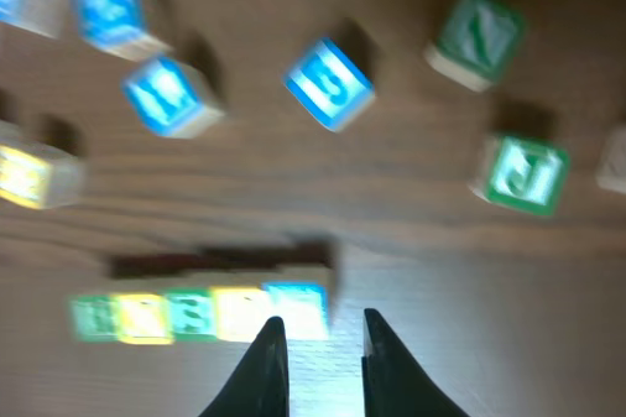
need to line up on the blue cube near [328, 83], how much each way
The alignment correction needed for the blue cube near [328, 83] in the gripper's own frame is 0.7 cm to the right and 4.2 cm up.
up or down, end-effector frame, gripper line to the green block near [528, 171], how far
Relative to where the jaws point in the wrist view, the green block near [528, 171] is 0.8 cm up.
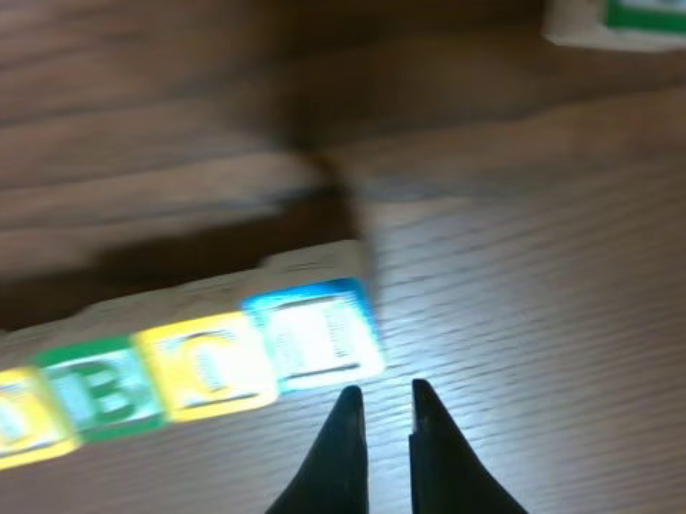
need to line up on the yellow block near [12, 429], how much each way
The alignment correction needed for the yellow block near [12, 429] in the gripper's own frame is 10.3 cm to the left and 2.8 cm down.
